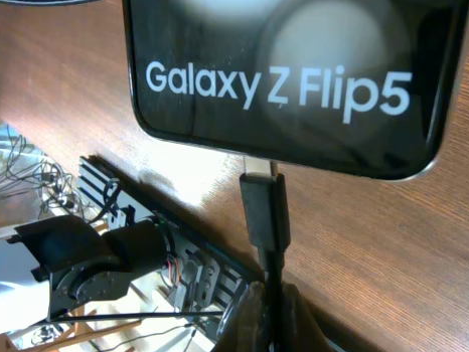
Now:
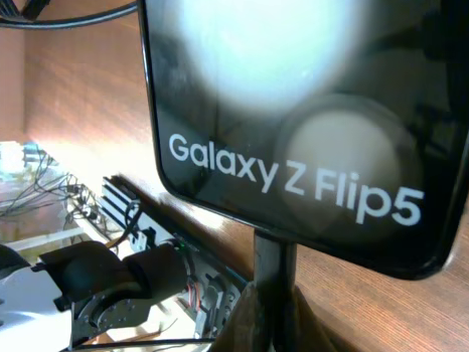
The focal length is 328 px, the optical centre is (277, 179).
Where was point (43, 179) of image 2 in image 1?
[16, 166]
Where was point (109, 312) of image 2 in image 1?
[88, 284]
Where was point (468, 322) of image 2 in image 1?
[434, 285]
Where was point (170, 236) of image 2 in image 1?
[150, 213]
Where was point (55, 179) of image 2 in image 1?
[29, 167]
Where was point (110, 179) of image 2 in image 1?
[87, 158]
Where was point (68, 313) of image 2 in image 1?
[47, 283]
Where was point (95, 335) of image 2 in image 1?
[73, 309]
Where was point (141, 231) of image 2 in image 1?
[120, 209]
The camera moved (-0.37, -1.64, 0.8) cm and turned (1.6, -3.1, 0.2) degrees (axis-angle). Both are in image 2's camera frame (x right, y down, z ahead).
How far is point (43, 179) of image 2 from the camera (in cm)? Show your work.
In image 1: (16, 166)
Lens distortion: small
Without the rotation = (16, 166) rotated by (-1.6, 3.1, -0.2) degrees = (44, 176)
Shift in y = 176 − 179 = -3 px, too small to triangulate
Depth by eye ≈ 228.5 cm
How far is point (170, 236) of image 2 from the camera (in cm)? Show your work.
In image 1: (150, 213)
Lens distortion: small
Without the rotation = (150, 213) rotated by (-1.6, 3.1, -0.2) degrees = (170, 222)
Shift in y = 222 − 236 = -14 px
Pixels from centre = 222 − 179 = 43 px
Depth = (focal length × move down − pixels from centre × move ahead) / shift = (328 × (-1.64) − 43 × 0.8) / (-14) = (-537.92 − 34.4) / (-14) = -572.32 / (-14) = 40.9 cm
